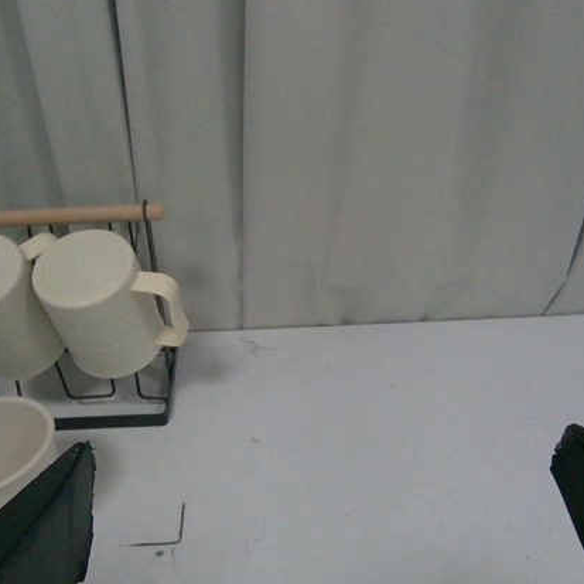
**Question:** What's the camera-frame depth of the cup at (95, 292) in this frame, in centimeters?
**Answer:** Roughly 39.3 centimeters.

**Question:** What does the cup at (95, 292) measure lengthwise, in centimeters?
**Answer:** Best guess, 11.8 centimeters.

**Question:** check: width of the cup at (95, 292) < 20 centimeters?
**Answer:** Yes.

